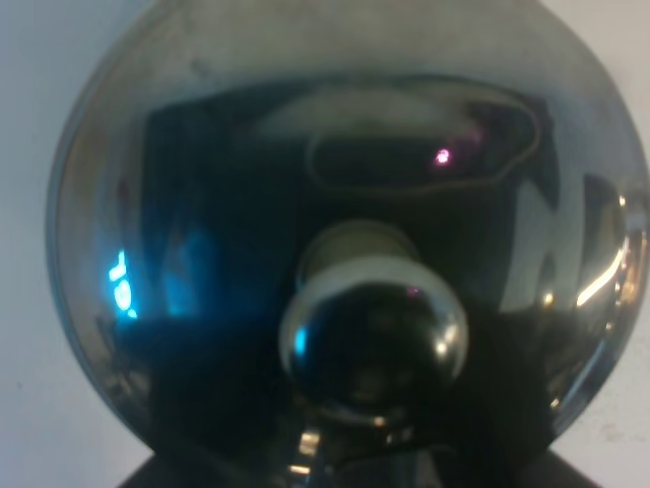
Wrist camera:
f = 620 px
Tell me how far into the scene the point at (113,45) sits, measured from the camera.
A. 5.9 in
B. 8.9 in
A
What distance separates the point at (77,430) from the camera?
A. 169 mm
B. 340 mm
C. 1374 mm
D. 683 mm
A
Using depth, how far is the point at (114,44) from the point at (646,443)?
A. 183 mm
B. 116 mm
A
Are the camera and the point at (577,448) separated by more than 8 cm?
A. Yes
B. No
A
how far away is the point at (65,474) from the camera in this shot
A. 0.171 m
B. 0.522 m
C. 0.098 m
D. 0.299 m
A
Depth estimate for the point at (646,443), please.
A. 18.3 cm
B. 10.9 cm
A
